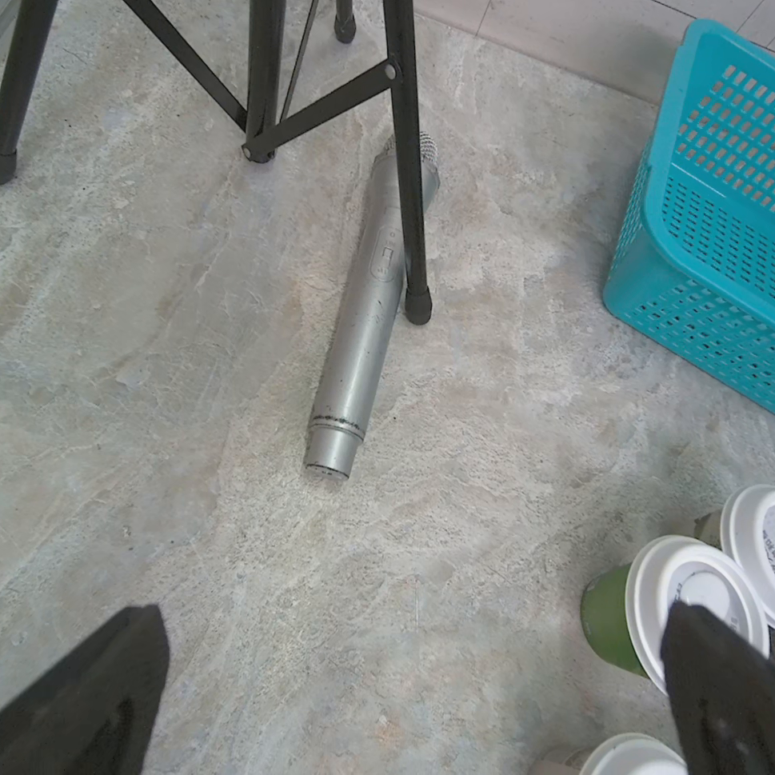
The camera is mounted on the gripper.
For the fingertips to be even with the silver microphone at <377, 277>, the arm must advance 24.2 centimetres.
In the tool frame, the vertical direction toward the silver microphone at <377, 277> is down.
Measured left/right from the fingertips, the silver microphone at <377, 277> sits 2.6 centimetres left.
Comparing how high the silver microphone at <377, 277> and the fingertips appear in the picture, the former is higher.
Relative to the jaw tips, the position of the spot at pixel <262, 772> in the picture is lower.
